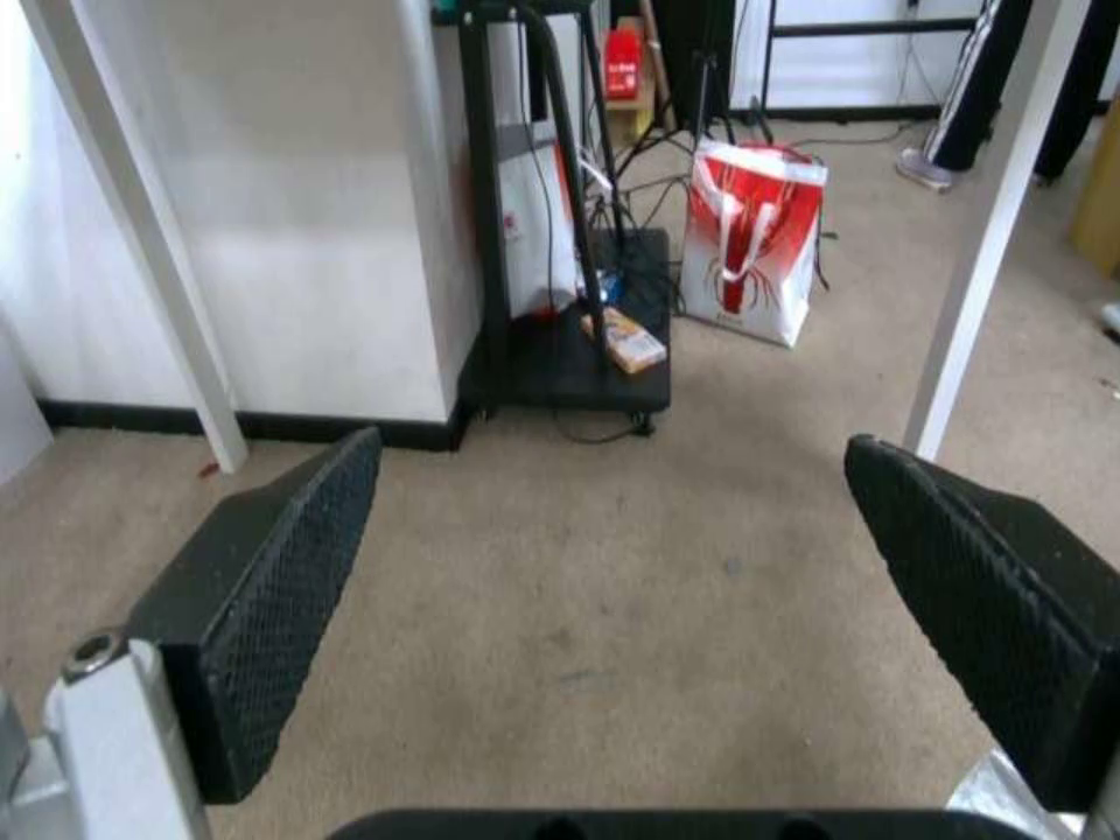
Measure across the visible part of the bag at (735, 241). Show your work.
Physical size ≈ 28.3 cm
Edge pixels: (686, 235), (816, 251)
Size in the image = √((816 - 686)² + (251 - 235)²) = 131 px
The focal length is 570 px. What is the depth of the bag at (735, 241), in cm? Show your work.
Depth = focal length × physical size / size in the image = 570 × 28.3 / 131 = 123.1 cm
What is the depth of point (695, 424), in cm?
111.7
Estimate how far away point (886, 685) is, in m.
0.719
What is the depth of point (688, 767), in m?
0.668
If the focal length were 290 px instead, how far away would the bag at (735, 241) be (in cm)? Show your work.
Depth = focal length × physical size / size in the image = 290 × 28.3 / 131 = 62.6 cm
